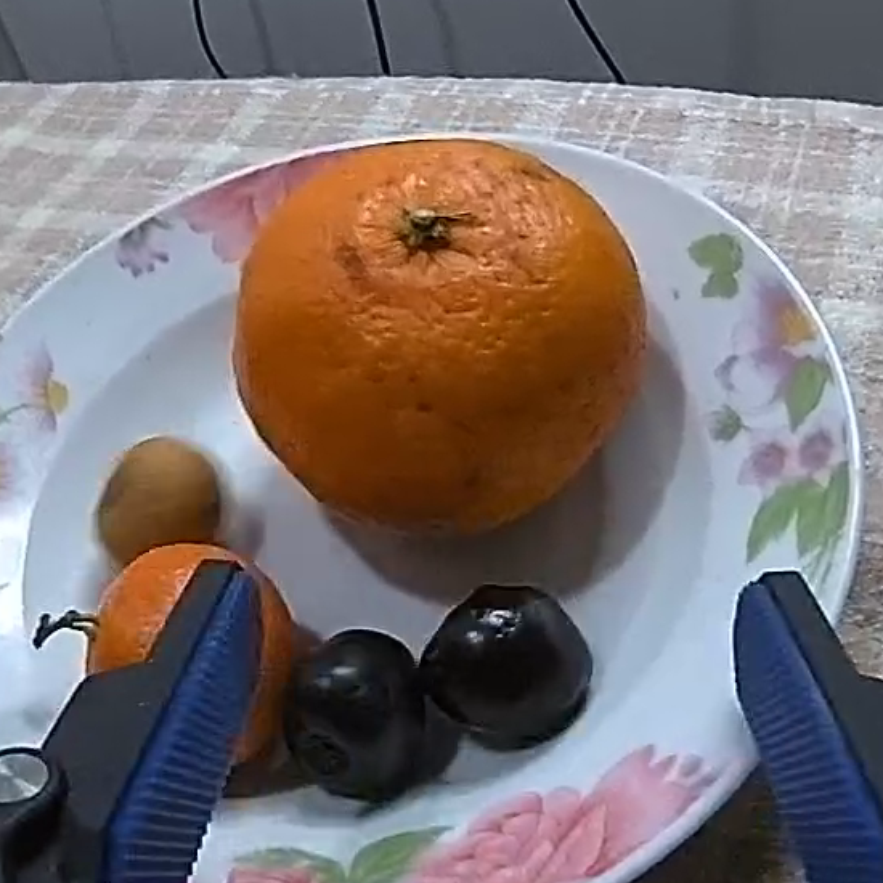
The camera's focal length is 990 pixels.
Where the floral plate at x=728, y=476 is the reference, is the orange at x=434, y=310 right or left of it in the photo?
Options: right | left
left
Does the orange at x=434, y=310 have a width larger than 15cm?
Options: Yes | No
No
When the orange at x=434, y=310 is moved to the floral plate at x=728, y=476, is the motion up or down in the image?
Options: up | down
down
